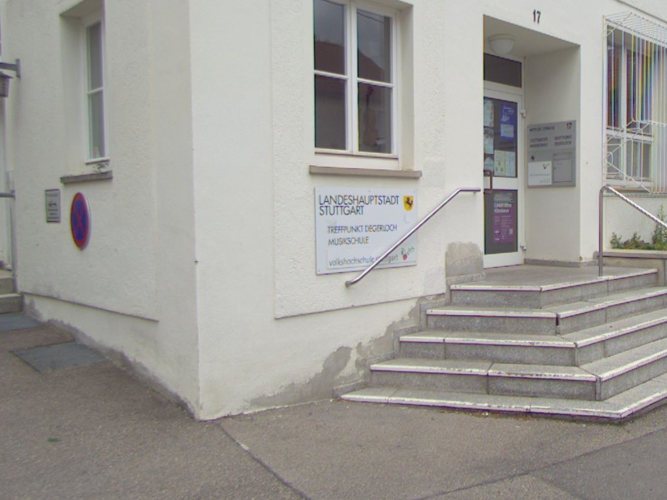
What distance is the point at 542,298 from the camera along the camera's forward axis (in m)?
5.79

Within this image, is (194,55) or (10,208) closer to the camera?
(194,55)

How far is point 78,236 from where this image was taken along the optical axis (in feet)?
19.7

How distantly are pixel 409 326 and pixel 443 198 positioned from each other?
121cm

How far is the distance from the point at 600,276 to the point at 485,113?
2483 mm

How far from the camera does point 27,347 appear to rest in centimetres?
619

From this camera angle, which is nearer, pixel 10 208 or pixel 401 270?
pixel 401 270

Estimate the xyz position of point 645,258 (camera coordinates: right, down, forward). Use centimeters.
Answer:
(368, 10, 721)

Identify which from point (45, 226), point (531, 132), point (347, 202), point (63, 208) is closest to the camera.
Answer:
point (347, 202)

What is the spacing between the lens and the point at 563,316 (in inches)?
217

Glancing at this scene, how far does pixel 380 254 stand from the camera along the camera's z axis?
5.56 m

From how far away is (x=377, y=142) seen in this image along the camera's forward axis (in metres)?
6.61

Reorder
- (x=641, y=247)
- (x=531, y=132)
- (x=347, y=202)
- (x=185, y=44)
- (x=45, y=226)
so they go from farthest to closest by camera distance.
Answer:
(x=531, y=132), (x=641, y=247), (x=45, y=226), (x=347, y=202), (x=185, y=44)

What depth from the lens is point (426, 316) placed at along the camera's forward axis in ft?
19.2

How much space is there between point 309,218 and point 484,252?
132 inches

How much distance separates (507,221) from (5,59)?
5.90m

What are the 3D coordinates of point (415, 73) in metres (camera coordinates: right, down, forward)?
(0.75, -1.52, 5.74)

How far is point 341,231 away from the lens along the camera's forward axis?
208 inches

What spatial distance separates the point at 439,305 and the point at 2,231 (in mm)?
6028

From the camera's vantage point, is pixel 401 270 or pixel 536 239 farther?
pixel 536 239

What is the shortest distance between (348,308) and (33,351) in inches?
110

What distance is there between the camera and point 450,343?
548 cm

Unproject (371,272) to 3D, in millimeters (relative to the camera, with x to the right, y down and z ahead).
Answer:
(343, 187, 5532)
